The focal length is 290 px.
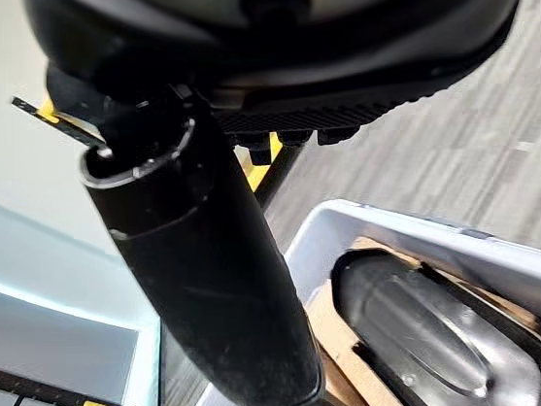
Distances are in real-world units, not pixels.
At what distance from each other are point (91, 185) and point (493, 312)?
1.296 feet

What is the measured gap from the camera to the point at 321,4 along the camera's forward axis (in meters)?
0.05

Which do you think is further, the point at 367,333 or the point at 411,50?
the point at 367,333

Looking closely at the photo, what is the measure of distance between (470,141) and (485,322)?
85.0 cm

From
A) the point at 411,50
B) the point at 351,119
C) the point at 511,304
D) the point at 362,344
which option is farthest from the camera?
the point at 362,344

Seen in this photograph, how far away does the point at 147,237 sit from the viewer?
0.06 m

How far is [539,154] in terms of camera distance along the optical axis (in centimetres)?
78.4

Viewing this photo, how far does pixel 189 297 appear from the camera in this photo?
7.1 centimetres

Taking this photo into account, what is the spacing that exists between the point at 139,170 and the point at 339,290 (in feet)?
1.54

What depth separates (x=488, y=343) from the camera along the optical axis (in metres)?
0.32

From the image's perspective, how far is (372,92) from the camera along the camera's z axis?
0.06m

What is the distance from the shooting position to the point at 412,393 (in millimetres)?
348

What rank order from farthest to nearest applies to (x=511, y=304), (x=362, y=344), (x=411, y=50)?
(x=362, y=344) > (x=511, y=304) > (x=411, y=50)

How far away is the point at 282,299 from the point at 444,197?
3.390ft

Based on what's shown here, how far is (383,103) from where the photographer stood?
0.07 metres

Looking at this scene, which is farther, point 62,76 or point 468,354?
point 468,354

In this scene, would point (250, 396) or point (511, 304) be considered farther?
point (511, 304)

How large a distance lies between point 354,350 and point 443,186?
2.448 feet

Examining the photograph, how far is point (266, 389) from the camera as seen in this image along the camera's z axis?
3.35 inches

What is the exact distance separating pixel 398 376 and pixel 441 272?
13.7 cm

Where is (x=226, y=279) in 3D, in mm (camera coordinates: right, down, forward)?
(-11, 18, 70)

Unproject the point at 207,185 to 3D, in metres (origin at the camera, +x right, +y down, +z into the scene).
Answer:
(-0.014, -0.004, 0.064)

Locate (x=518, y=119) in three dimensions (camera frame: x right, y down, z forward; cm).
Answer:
(72.2, -24.4, 88.9)
